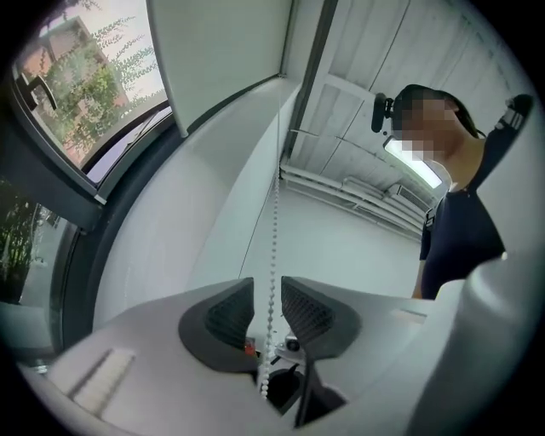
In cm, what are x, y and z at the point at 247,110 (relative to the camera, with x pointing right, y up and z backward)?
(-9.2, 43.4, -43.6)

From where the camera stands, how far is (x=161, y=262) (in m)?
0.188

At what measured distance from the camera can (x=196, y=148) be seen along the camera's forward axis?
31.5 centimetres

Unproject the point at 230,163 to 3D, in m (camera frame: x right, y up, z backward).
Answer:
(-0.098, 0.131, -0.298)

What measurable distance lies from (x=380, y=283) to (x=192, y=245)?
2.937 m

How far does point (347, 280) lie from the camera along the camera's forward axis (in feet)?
5.713

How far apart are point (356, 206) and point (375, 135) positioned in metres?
1.245

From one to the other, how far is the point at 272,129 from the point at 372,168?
209.6 cm

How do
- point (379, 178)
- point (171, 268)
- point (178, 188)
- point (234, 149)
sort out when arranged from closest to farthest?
point (171, 268) → point (178, 188) → point (234, 149) → point (379, 178)

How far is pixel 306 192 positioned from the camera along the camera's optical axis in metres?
2.160

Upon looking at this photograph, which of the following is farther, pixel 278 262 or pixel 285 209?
pixel 285 209

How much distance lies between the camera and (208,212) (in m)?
0.239

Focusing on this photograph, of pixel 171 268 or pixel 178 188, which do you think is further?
pixel 178 188

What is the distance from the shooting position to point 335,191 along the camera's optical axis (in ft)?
6.351

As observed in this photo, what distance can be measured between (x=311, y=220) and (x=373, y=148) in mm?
1452

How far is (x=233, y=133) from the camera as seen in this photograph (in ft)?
1.161

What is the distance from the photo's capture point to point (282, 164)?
5.885 ft
